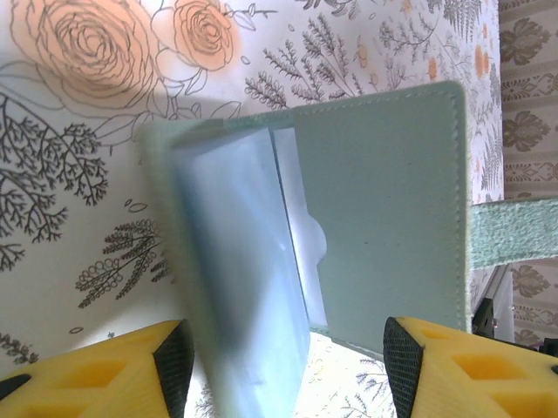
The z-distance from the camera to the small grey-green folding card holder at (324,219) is 14 cm.
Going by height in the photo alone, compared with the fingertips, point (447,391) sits lower.
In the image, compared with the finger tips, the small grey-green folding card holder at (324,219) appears higher.
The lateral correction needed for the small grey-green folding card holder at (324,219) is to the right.
